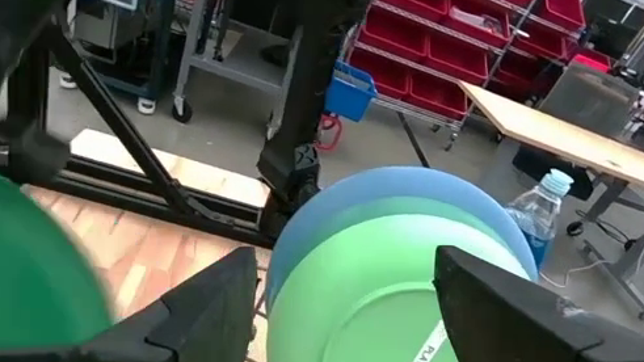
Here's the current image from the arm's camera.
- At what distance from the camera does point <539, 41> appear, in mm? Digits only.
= 3822
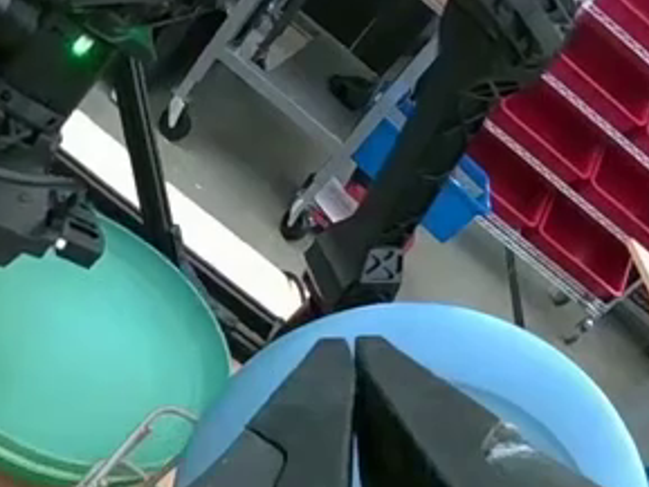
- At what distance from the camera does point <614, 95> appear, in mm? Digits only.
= 3358
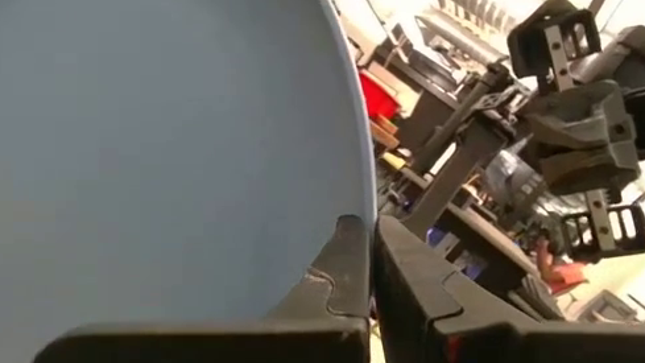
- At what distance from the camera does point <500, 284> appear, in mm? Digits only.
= 1188
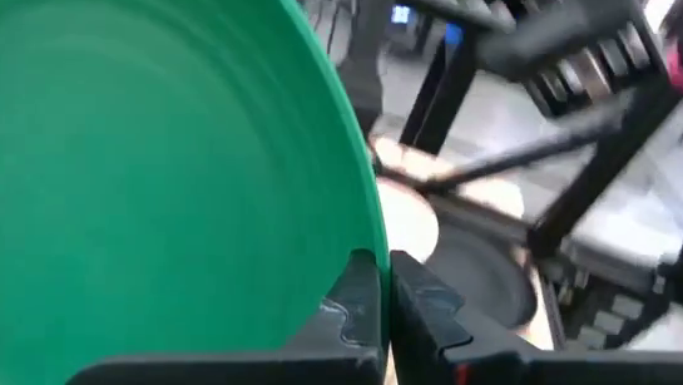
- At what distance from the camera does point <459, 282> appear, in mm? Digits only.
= 548
